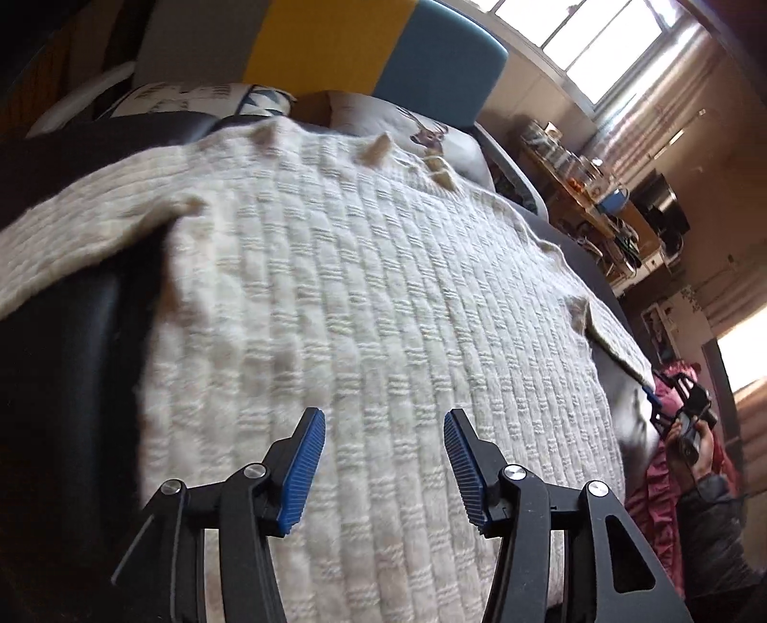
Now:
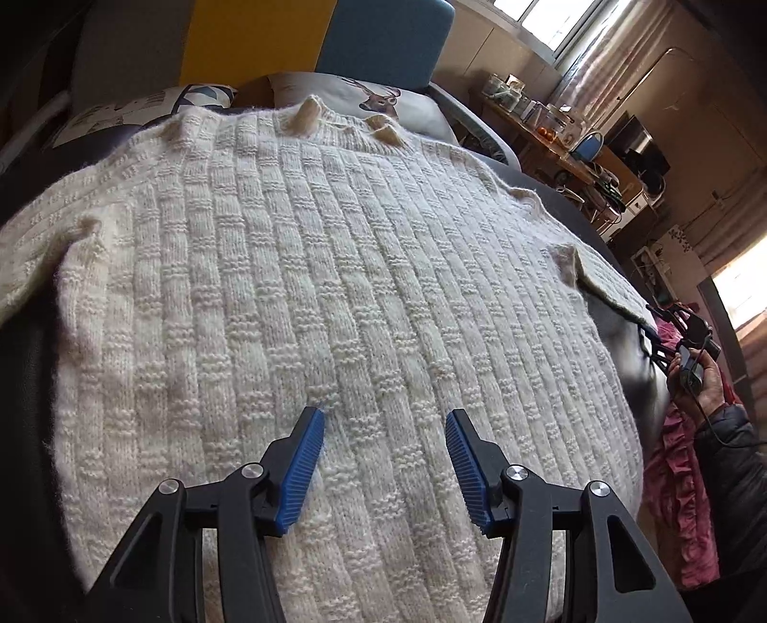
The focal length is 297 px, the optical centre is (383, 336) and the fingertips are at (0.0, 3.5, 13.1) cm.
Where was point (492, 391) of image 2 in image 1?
[510, 405]
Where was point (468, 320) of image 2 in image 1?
[498, 349]
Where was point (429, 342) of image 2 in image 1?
[470, 360]
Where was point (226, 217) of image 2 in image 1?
[320, 231]
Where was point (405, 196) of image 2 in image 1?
[456, 239]
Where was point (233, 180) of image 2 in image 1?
[321, 198]
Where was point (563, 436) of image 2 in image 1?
[560, 451]
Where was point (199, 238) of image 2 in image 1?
[299, 243]
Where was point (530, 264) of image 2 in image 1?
[548, 311]
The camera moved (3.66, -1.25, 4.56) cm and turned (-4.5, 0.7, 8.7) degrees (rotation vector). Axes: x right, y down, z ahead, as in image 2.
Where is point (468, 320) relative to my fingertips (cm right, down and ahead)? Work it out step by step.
Same point in image 1: (498, 349)
Lens distortion: too large to triangulate
Depth by eye ≈ 19.5 cm
Right of the camera ≈ 5.8 cm
Down from the camera ≈ -1.1 cm
From the fingertips = (right, down, depth) - fingertips = (5.8, -1.1, 19.5) - (0.0, 3.5, 13.1) = (5.8, -4.6, 6.4) cm
Between the fingers? no
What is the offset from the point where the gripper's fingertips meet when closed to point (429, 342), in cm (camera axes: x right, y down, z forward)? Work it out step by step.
Same point in image 1: (470, 360)
Lens distortion: too large to triangulate
Depth by eye ≈ 17.2 cm
Right of the camera = (x - centre x) × depth / focal length = (429 - 383) × 17.2 / 297 = 2.7 cm
Down from the camera = (y - centre y) × depth / focal length = (342 - 336) × 17.2 / 297 = 0.3 cm
From the fingertips = (right, down, depth) - fingertips = (2.7, 0.3, 17.2) - (0.0, 3.5, 13.1) = (2.7, -3.2, 4.1) cm
Between the fingers? no
